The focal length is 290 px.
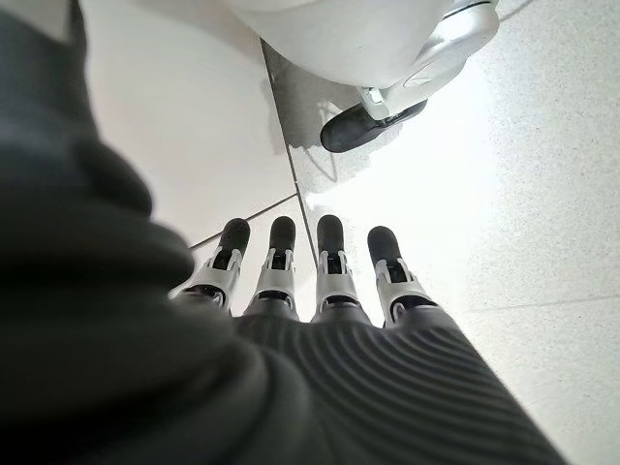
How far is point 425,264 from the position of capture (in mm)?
556

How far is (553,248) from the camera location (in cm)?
46.5

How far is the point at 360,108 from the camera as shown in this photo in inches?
18.87

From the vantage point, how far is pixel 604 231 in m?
0.432

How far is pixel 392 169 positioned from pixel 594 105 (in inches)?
11.38

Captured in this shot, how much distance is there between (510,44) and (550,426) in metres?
0.686

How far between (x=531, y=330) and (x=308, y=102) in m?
0.585

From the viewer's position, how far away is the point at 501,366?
0.544 metres

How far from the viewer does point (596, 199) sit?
0.428 metres

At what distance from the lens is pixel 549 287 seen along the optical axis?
480 millimetres

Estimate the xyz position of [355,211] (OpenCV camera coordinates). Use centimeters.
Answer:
(14.2, -4.5, 58.5)

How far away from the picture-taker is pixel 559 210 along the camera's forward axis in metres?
0.451

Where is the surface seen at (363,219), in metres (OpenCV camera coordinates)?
(0.159, -0.029, 0.583)

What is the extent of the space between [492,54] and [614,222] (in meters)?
0.317

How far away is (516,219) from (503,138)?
0.136m

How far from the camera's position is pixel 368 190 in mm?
564

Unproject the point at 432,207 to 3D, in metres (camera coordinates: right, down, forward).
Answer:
(0.269, -0.048, 0.525)

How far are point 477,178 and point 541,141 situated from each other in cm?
9.7
